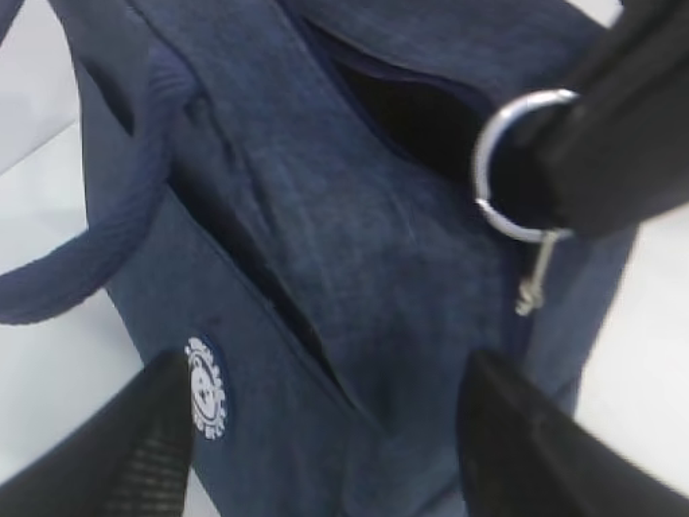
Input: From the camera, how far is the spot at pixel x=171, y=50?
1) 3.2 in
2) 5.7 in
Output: 2)
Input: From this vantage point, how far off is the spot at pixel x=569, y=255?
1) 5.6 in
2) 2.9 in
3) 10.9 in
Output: 1)
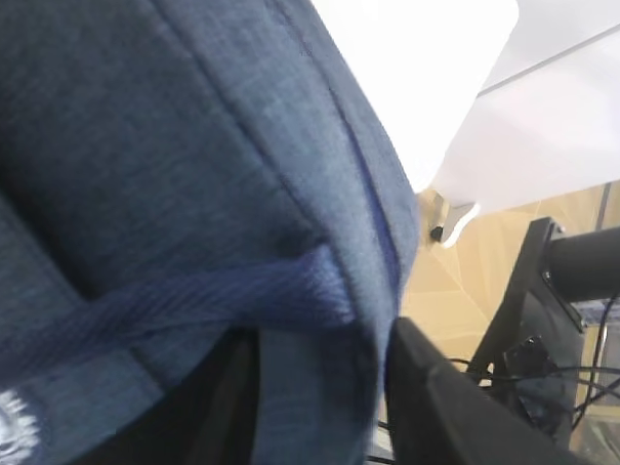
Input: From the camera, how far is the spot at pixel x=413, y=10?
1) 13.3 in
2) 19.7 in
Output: 2)
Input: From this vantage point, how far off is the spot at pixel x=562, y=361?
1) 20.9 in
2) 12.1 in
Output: 1)
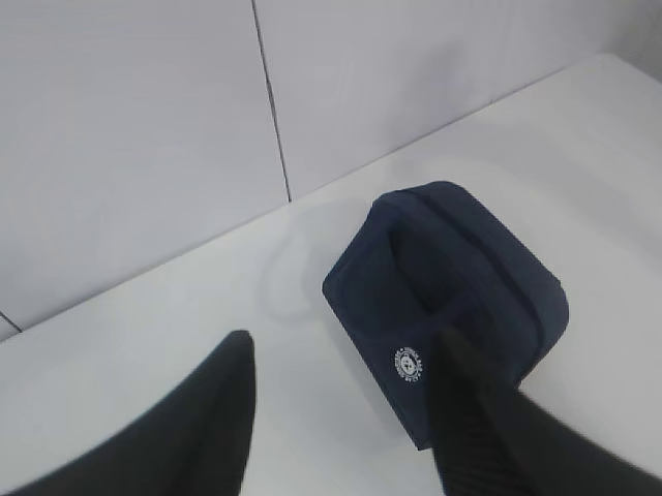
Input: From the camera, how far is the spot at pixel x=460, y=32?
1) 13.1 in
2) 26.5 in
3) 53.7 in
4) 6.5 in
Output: 2)
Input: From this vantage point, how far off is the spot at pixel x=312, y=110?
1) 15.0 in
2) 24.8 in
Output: 2)
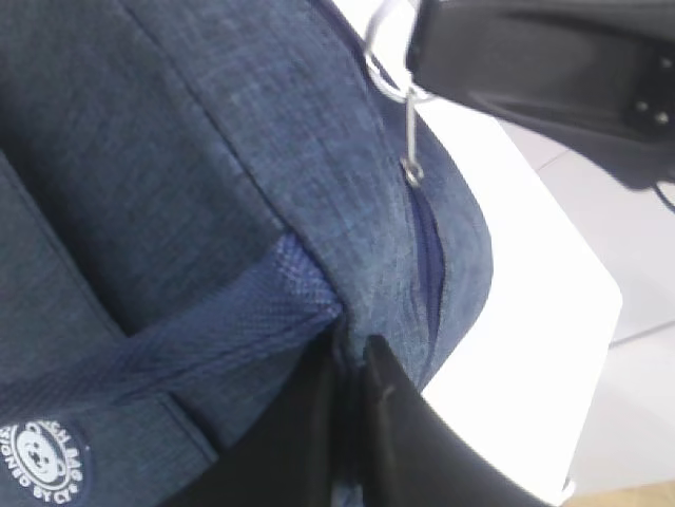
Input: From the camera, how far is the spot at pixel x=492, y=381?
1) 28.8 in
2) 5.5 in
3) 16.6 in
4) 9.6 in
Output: 3)
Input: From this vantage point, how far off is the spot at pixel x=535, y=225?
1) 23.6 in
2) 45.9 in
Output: 1)
